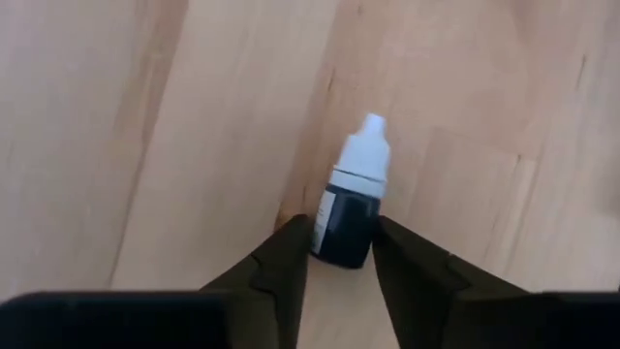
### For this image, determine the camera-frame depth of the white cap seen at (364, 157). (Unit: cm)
9.4cm.

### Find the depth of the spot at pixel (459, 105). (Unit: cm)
10.9cm.

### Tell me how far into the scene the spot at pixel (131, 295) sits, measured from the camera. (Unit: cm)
3.6cm.

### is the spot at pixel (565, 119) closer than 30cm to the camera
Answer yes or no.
Yes.

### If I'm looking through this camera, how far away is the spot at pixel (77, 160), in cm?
9.1cm.

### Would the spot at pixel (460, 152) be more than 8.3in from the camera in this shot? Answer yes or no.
No.

